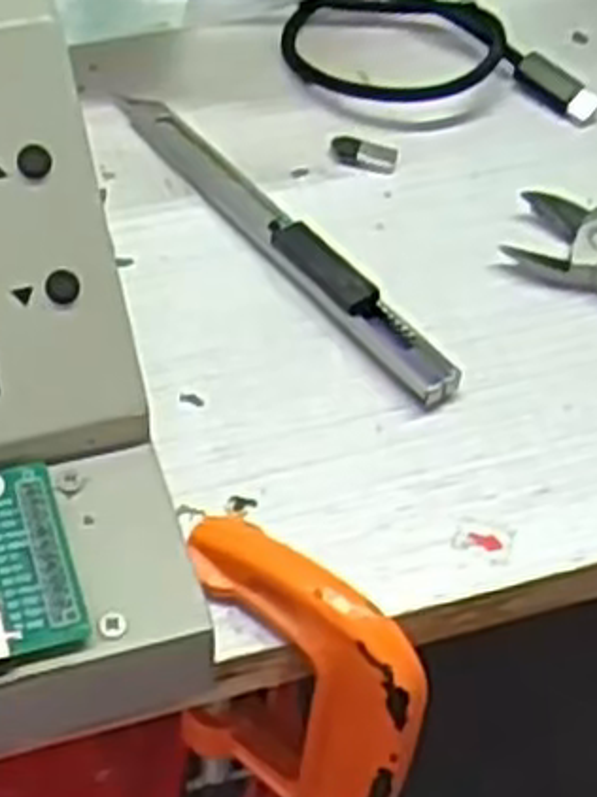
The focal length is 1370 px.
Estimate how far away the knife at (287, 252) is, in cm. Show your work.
Opposite edges: (136, 98), (452, 396)
Real size across the view: about 11.1 cm
Size in pixels = sqrt((452 - 136)^2 + (396 - 98)^2) = 434 px
Depth = focal length * real size / size in pixels = 1370 * 11.1 / 434 = 35.0 cm
